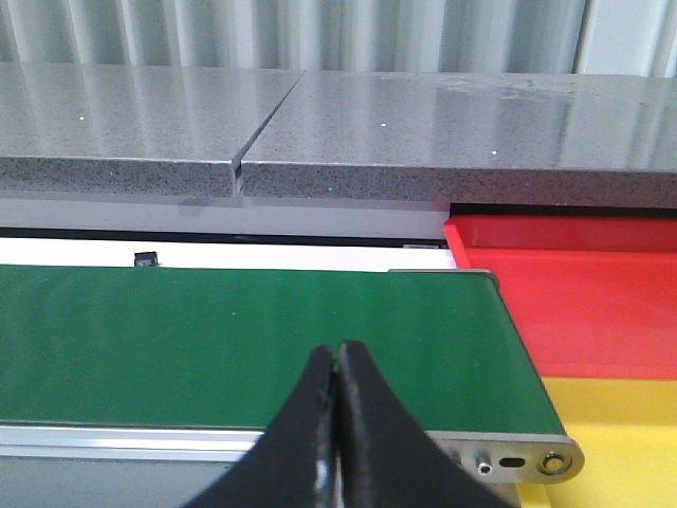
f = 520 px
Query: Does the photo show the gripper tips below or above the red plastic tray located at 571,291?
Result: below
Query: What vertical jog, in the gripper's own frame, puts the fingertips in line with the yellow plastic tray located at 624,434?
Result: down: 6.2 inches
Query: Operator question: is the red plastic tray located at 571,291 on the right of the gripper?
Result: yes
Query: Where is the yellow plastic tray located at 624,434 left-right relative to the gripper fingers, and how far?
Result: right: 7.0 inches
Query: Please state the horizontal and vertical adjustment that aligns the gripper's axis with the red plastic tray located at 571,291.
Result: right: 8.4 inches, then down: 5.6 inches
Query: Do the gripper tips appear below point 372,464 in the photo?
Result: no
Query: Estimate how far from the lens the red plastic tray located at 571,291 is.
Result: 19.0 inches
